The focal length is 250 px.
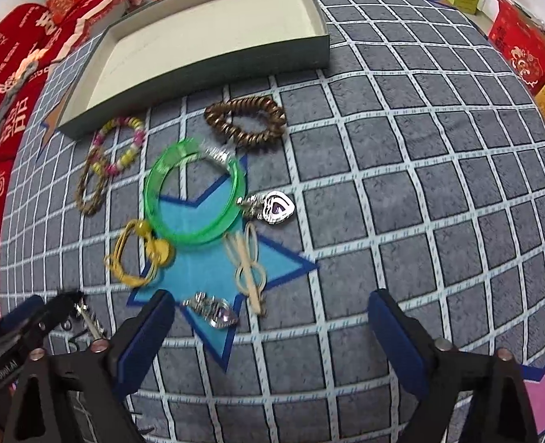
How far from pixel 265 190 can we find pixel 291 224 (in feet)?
0.090

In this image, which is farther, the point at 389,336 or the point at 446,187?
the point at 446,187

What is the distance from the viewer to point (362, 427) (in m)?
0.112

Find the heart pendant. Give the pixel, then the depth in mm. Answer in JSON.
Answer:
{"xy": [277, 208], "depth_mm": 153}

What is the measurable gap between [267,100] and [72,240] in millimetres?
213

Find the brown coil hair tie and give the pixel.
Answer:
(246, 122)

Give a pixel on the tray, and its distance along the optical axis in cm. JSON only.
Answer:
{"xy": [203, 74], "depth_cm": 17.3}

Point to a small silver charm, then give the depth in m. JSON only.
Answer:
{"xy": [211, 311], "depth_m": 0.144}

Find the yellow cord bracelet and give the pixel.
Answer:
(133, 255)

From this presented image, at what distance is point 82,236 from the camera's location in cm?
18.3

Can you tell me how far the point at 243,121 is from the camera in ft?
0.577

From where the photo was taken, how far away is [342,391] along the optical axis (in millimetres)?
121

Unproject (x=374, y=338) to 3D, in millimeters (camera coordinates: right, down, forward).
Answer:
(60, 68, 127)

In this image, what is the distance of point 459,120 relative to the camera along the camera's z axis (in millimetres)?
147

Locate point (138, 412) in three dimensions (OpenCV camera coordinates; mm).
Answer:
(-107, 151, 136)

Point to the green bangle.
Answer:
(195,193)

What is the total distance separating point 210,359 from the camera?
0.140 metres

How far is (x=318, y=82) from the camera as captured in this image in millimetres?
174

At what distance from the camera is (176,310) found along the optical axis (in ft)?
0.498

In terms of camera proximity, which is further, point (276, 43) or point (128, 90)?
point (128, 90)

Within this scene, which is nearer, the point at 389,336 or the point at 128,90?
the point at 389,336

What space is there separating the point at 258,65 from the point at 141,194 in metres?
0.136

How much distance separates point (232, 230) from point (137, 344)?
0.096 metres
